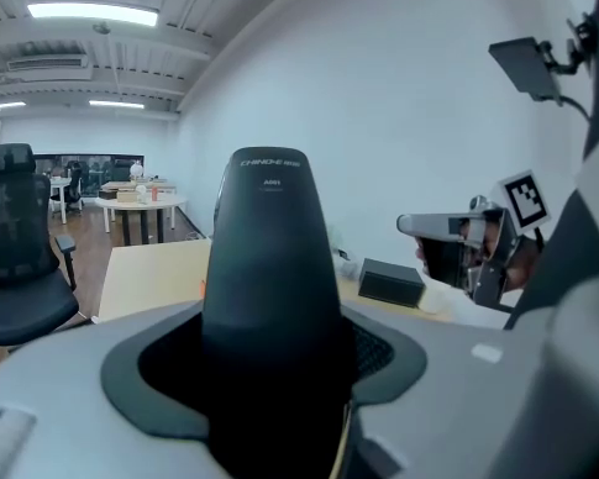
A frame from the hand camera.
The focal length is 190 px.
If you stretched a string from the spot at pixel (143, 225) straight to the spot at pixel (331, 90), how long would it be (cm)? Reply in plain English.
The real-world distance between the spot at pixel (143, 225) and the spot at pixel (331, 90) is approximately 197.6 cm.
So how far away from us is the spot at pixel (283, 106) in this picture (cm)? Reply in plain English.
The distance between the lens and the spot at pixel (283, 106) is 114.1 cm.
I want to know how far the spot at pixel (420, 182) is from the spot at pixel (311, 101). [cm] Reply in plain English.
The spot at pixel (311, 101) lies at a distance from the spot at pixel (420, 182) of about 79.8 cm.
What's the extra depth of the spot at pixel (258, 54) beyond the spot at pixel (331, 90) (cm)? Reply in plain English.
Depth-wise, the spot at pixel (258, 54) exceeds the spot at pixel (331, 90) by 34.7 cm.
quick check: the spot at pixel (311, 101) or the spot at pixel (420, 182) closer to cam? Reply in plain English.
The spot at pixel (311, 101) and the spot at pixel (420, 182) differ in depth, and the closer of them is the spot at pixel (420, 182).
Does the spot at pixel (378, 278) or the spot at pixel (143, 225) sit farther from the camera? Reply in plain English.
Of the pair the spot at pixel (378, 278) and the spot at pixel (143, 225), the one farther out is the spot at pixel (143, 225).
